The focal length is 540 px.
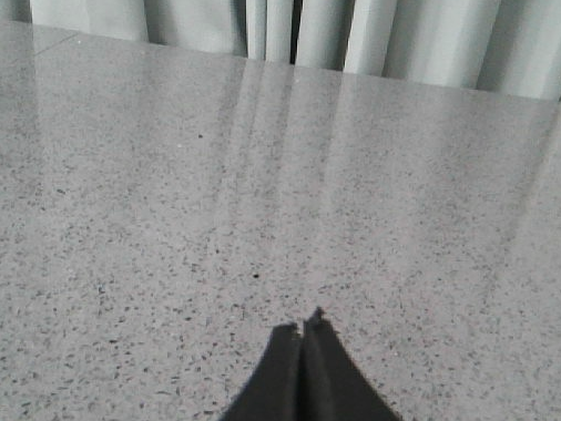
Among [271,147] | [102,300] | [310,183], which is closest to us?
[102,300]

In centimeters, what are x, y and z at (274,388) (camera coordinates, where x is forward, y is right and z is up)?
(8.6, -0.1, -2.8)

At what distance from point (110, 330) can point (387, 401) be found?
0.11 meters

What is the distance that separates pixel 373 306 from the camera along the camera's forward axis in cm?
24.9

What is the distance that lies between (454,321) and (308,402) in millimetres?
176

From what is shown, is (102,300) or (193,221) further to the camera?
(193,221)

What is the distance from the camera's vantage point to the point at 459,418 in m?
0.20

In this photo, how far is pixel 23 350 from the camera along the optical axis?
204 millimetres

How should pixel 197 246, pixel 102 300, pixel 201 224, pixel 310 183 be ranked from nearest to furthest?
pixel 102 300, pixel 197 246, pixel 201 224, pixel 310 183

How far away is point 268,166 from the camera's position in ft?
1.23

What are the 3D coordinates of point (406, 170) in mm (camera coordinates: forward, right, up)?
(398, 93, 30)

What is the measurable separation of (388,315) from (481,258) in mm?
86

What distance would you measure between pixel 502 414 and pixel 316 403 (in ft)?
0.49

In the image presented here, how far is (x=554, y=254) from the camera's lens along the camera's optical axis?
31.2cm

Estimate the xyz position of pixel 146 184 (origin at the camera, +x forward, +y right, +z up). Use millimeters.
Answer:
(330, -80, 16)

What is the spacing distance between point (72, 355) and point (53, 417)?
2.8 cm

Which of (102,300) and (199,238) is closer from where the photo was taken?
(102,300)

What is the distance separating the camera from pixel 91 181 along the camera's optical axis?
326 mm

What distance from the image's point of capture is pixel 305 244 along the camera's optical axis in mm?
290

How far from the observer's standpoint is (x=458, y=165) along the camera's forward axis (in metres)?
0.42

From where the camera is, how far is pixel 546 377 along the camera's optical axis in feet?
0.72

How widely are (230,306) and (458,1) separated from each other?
0.52 m

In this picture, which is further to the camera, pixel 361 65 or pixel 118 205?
pixel 361 65
